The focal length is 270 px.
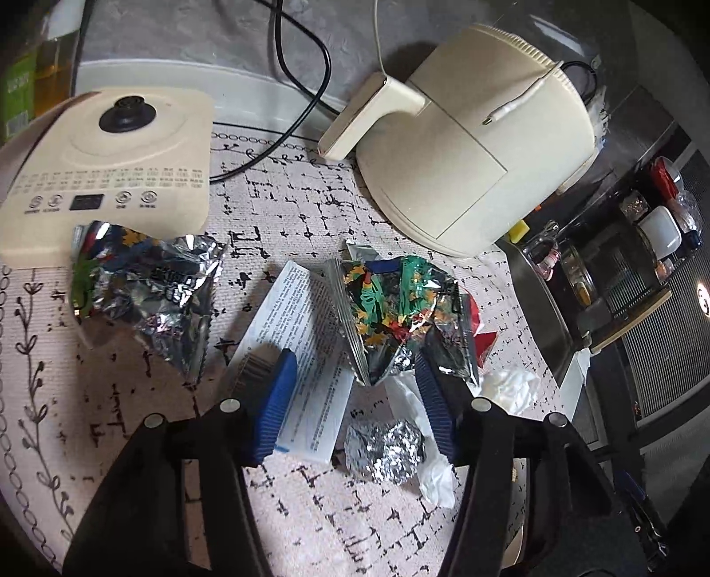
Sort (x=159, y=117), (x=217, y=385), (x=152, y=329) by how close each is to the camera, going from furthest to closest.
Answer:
(x=159, y=117), (x=217, y=385), (x=152, y=329)

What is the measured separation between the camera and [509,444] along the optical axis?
0.055 m

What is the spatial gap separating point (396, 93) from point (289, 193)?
14.2 centimetres

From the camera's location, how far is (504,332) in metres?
0.333

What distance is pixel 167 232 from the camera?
0.123 meters

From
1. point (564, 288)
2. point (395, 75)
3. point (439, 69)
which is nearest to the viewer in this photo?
point (439, 69)

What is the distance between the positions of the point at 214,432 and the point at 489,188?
0.911ft

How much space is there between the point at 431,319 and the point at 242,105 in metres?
0.327

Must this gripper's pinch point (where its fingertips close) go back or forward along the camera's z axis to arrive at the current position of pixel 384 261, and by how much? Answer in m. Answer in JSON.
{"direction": "forward", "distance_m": 0.028}

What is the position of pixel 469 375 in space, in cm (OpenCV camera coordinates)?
(6.6, 5.2, 14.1)

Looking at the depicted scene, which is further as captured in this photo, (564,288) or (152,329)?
(564,288)

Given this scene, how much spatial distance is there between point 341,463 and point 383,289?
10.7 centimetres

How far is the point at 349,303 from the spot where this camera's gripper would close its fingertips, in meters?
0.031

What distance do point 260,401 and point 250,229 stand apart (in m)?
0.147

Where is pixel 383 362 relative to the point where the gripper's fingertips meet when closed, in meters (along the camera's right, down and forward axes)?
(0.015, 0.004, 0.001)

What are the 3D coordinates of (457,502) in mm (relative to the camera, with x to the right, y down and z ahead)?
(83, 175, 156)

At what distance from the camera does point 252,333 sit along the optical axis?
13.1 cm

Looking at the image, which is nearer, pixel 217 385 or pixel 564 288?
pixel 217 385

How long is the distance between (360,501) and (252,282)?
0.157m

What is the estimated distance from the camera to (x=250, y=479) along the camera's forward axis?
107 mm

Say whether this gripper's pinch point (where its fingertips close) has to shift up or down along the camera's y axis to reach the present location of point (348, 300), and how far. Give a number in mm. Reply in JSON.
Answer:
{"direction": "up", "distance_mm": 26}

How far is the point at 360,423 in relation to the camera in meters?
0.134

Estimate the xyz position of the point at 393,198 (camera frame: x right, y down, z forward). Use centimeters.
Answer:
(4.1, -9.2, 27.7)

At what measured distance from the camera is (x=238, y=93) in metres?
0.251

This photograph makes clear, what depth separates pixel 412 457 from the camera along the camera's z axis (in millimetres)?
125

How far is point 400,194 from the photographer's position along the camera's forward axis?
0.271m
